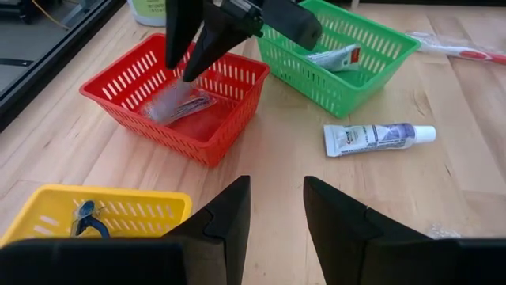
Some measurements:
Measured end to end, the white toothpaste tube at (x=350, y=139) is approximately 103 mm.
The white toothpaste tube at (x=350, y=139) sits 251 mm from the camera.
From the lens, the yellow bin is about 185 mm away.
To grasp the white toothpaste tube at (x=350, y=139), the gripper must open about 24 mm.
The Euclidean distance from the white toothpaste tube at (x=350, y=139) to the yellow bin at (x=139, y=213) measures 198 mm.
